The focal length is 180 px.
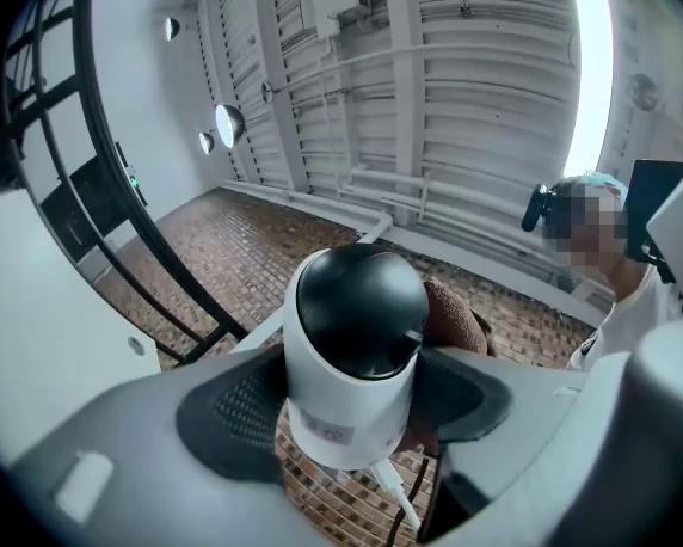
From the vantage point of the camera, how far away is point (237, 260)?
1.799 metres

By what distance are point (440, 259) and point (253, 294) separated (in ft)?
5.229

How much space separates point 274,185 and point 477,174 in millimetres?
3784

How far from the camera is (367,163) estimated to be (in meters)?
1.893

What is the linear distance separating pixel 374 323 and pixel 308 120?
2.866 metres

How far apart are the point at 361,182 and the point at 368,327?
220.4cm

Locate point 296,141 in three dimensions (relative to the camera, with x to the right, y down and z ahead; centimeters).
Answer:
(-69.6, -196.3, 228.1)

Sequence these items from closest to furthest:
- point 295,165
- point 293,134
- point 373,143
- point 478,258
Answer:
point 478,258 → point 373,143 → point 293,134 → point 295,165

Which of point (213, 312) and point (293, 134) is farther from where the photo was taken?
point (293, 134)

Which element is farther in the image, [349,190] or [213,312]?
[349,190]

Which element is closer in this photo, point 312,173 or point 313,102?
point 313,102

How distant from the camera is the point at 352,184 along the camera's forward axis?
1950 millimetres

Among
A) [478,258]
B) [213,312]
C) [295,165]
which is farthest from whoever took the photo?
[295,165]

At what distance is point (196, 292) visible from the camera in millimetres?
799

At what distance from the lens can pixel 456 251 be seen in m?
1.446

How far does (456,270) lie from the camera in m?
1.306

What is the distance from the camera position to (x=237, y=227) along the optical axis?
2.350 meters

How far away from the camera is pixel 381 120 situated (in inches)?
56.75

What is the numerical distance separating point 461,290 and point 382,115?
1.801 metres

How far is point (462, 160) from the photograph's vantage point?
1.248 metres

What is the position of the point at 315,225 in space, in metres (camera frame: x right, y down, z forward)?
(-0.303, -0.562, 2.052)

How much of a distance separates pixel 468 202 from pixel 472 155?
447 millimetres

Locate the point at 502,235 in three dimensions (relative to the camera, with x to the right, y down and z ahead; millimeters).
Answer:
(1289, -282, 1130)
